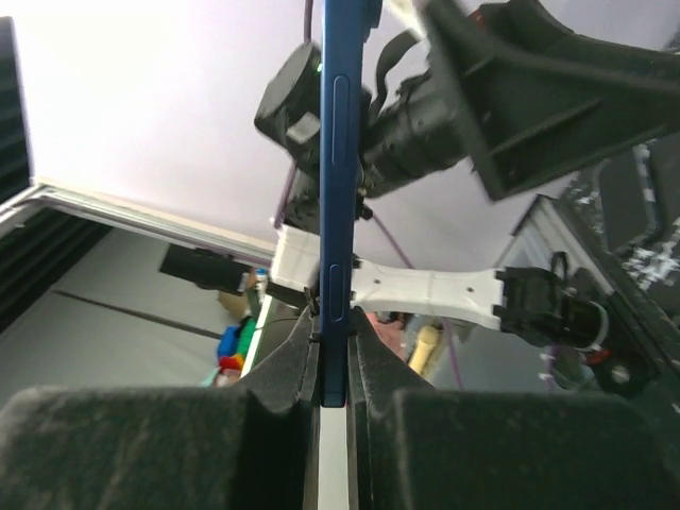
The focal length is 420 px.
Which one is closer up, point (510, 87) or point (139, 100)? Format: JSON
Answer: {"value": "point (510, 87)"}
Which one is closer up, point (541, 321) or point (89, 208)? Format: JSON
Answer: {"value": "point (541, 321)"}
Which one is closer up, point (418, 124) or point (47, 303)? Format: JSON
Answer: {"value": "point (418, 124)"}
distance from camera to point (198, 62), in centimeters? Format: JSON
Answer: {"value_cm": 67.2}
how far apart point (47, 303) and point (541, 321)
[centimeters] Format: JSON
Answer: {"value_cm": 358.9}
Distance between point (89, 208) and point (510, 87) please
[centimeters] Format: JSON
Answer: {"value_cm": 84.8}
